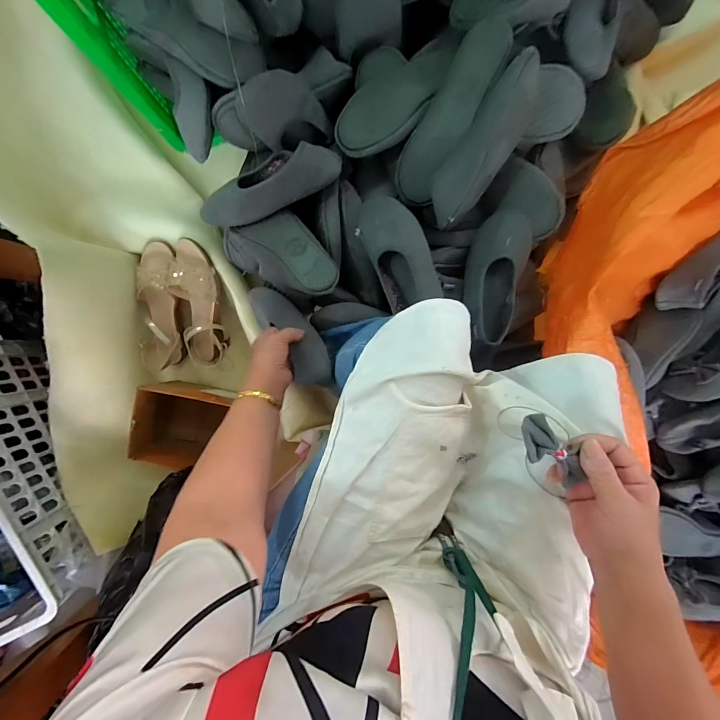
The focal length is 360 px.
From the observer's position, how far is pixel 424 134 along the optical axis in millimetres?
553

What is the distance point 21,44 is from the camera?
0.751 metres

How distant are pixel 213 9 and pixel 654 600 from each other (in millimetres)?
822

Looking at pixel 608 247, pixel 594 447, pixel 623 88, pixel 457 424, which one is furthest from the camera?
pixel 623 88

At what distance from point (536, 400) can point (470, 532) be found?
0.178m

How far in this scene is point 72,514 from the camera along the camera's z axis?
65.6 cm

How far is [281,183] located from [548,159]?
0.464m

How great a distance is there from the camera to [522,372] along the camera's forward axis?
17.79 inches

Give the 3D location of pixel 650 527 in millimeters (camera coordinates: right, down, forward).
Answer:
(246, 142, 309)

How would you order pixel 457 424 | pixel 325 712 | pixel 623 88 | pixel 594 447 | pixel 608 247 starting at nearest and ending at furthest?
pixel 325 712
pixel 594 447
pixel 457 424
pixel 608 247
pixel 623 88

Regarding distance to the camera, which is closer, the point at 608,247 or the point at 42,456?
the point at 608,247

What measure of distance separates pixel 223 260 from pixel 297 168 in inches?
9.64

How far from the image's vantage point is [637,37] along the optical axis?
71.2 cm

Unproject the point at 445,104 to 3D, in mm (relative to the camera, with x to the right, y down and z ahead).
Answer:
(124, -371, 531)

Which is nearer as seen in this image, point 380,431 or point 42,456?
point 380,431

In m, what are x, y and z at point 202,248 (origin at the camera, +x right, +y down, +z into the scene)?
(-0.291, -0.206, 0.675)

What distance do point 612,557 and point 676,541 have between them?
636mm

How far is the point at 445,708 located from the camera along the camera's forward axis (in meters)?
0.195

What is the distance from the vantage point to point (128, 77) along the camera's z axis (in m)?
0.559

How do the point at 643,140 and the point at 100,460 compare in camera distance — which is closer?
the point at 643,140

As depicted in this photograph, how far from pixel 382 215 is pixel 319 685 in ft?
1.820

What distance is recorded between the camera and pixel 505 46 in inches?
19.17

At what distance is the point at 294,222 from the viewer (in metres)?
0.596
